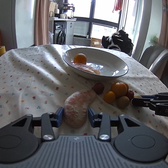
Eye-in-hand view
**Question:** Between the flowered tablecloth @ (23, 80) and the peeled pomelo wedge @ (77, 108), which is at greater depth?
**Answer:** The flowered tablecloth lies farther out.

**Question:** How far back is the spot at pixel (53, 7) relative to the spot at pixel (113, 100), as seen by the camera, in inches? No need to be exact.
**Answer:** The gap is 41 inches.

**Question:** Depth to the spot at pixel (43, 105), please. I need it in inches. No need to be exact.
**Answer:** Roughly 7 inches.

**Question:** Checking: how far is the flowered tablecloth @ (23, 80) from the peeled pomelo wedge @ (77, 108), in inches? No need to be exact.
**Answer:** About 7 inches.

**Question:** Now determine: the spot at pixel (73, 80) or the spot at pixel (106, 131), which is farther from the camera?
**Answer:** The more distant is the spot at pixel (73, 80).

**Question:** distance from the spot at pixel (106, 131) to the spot at pixel (53, 7), in inches? No need to be exact.
**Answer:** Looks like 75 inches.

**Question:** Give me the range from the camera to the spot at pixel (130, 15). I need it in inches. No need to be exact.
**Answer:** Depth: 59 inches.

